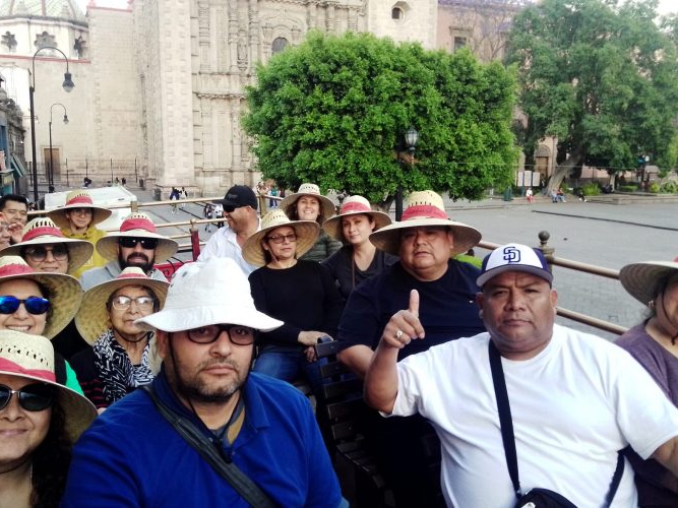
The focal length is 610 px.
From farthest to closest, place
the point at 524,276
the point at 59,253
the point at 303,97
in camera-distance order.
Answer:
the point at 303,97 > the point at 59,253 > the point at 524,276

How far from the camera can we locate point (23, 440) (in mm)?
2131

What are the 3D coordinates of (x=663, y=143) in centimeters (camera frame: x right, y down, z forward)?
(2128, -723, 3973)

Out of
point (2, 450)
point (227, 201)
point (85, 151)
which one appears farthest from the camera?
point (85, 151)

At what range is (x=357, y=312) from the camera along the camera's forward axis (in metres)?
3.33

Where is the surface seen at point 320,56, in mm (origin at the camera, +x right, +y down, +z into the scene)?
(-720, -7810, 24140)

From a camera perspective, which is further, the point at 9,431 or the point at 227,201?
the point at 227,201

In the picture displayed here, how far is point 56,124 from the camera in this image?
164 feet

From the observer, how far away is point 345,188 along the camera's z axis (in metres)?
24.2

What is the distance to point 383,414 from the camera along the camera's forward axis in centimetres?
264

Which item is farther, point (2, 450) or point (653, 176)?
point (653, 176)

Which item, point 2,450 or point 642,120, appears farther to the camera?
point 642,120

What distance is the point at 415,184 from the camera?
24330mm

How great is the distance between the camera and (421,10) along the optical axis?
42103 mm

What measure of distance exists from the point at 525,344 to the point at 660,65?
4374 cm

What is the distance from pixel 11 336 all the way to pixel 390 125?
2247 centimetres

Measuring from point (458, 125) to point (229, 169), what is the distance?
67.5 feet

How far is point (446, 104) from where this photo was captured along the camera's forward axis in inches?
996

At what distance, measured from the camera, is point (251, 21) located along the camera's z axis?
4079 cm

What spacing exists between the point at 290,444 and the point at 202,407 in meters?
0.35

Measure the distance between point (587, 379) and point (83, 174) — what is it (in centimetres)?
5348

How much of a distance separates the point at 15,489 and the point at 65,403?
0.33 meters

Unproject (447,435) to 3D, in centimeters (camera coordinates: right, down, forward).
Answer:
(46, 76, 256)
